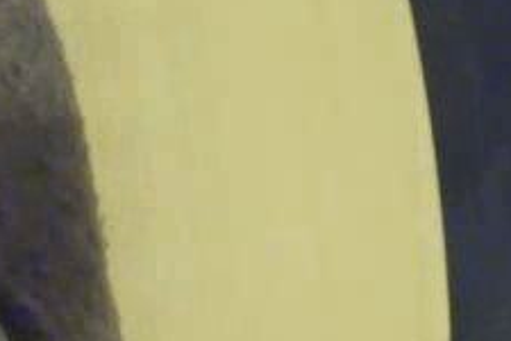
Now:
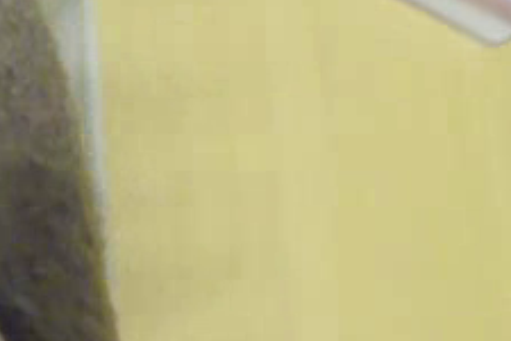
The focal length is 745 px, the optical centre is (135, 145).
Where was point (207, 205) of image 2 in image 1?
out of view
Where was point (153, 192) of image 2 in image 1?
out of view
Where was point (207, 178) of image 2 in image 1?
out of view
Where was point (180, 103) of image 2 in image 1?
out of view
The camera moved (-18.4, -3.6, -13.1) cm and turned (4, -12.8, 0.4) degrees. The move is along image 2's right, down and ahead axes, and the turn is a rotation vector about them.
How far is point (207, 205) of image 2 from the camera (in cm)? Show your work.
In image 1: out of view, so can't triangulate
Depth by eye ≈ 41.9 cm
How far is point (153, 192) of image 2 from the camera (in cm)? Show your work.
In image 1: out of view, so can't triangulate
Depth by eye ≈ 40.8 cm
